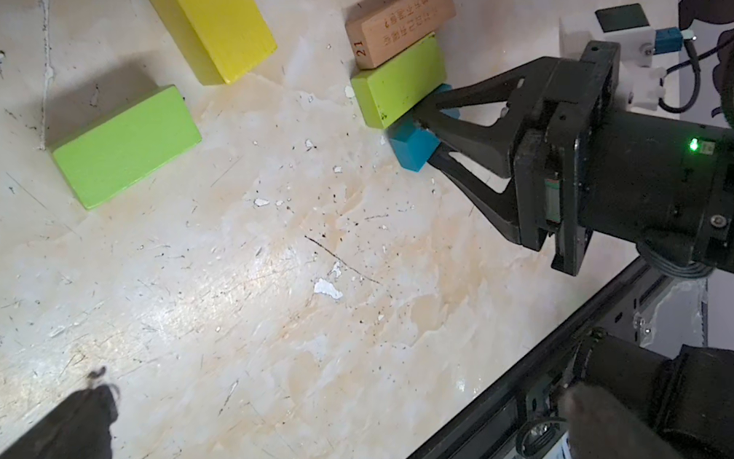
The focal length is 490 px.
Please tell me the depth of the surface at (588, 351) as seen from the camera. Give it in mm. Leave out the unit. 471
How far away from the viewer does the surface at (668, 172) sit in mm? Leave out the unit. 216
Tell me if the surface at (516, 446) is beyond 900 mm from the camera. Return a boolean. False
